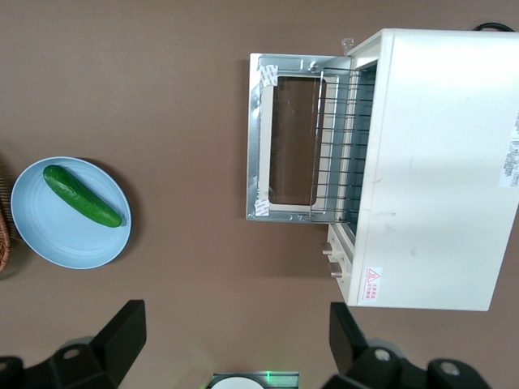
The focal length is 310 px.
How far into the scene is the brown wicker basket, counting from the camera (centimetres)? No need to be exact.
60

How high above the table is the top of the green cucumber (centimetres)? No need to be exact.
4

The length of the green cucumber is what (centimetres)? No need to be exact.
16

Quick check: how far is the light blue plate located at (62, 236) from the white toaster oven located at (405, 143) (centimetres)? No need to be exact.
64

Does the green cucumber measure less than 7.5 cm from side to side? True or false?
true

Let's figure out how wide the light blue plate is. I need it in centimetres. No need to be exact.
23

